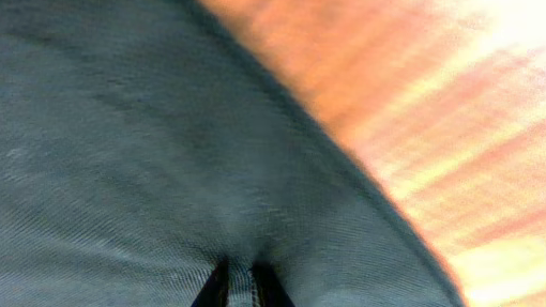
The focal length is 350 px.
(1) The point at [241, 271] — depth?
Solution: 9.5 centimetres
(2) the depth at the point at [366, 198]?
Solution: 7.6 centimetres
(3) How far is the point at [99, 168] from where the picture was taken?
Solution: 7.0 centimetres
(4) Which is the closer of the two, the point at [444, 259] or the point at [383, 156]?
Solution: the point at [383, 156]
